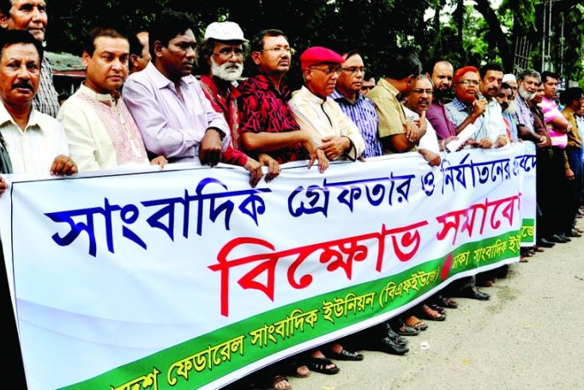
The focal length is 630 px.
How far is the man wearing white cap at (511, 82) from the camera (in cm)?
644.9
